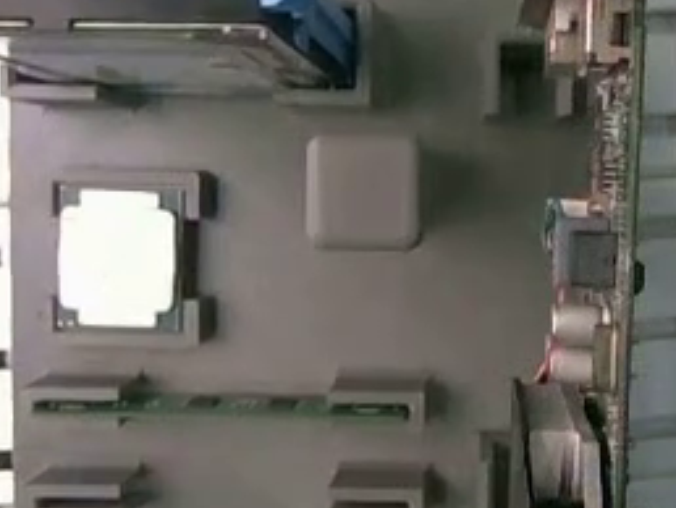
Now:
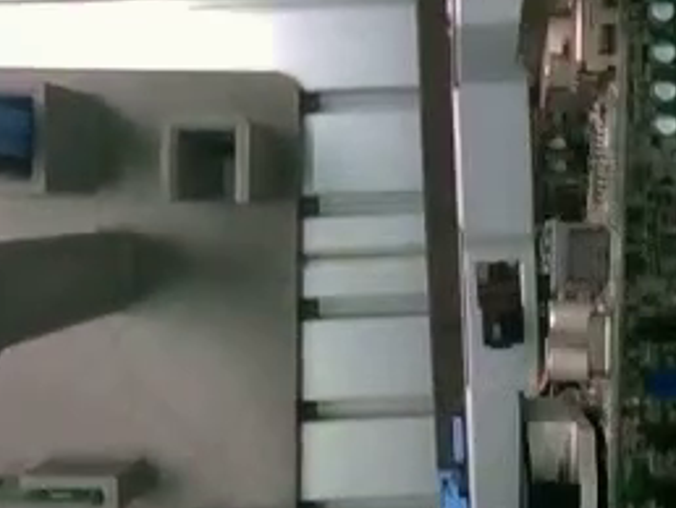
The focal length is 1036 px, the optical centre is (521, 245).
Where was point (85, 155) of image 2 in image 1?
[382, 74]
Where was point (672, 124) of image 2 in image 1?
out of view
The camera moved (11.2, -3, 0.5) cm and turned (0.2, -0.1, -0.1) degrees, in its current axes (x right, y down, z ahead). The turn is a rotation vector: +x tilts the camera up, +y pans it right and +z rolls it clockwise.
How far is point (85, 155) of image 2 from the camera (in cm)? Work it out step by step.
Match in image 1: (382, 74)
Lens distortion: small
With the camera's turn undone = (382, 74) rotated by (-0.2, 0.1, 0.1) degrees = (384, 78)
Parallax in x = 384 − 85 = 299 px
Pixels from centre = 384 − 521 = -137 px
Depth = (focal length × move right − pixels from centre × move ahead) / parallax = (1036 × 11.2 − (-137) × 0.5) / 299 = (11603.2 − (-68.5)) / 299 = 11671.7 / 299 = 39.0 cm
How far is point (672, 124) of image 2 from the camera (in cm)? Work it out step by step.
Match in image 1: out of view, so can't triangulate
Depth ≈ 37.3 cm
